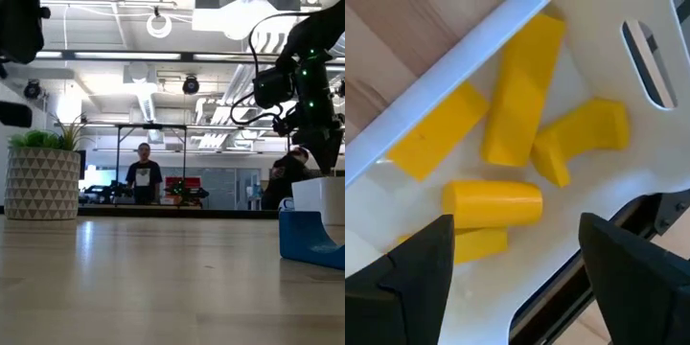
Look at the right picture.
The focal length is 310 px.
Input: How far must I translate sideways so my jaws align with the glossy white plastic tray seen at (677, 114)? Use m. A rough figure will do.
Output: The lateral offset of the glossy white plastic tray seen at (677, 114) from the gripper fingertips is 0.09 m right.
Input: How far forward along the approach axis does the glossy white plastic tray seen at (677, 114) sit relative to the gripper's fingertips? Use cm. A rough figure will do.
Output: To be level with the glossy white plastic tray seen at (677, 114), the gripper must still advance 8 cm.
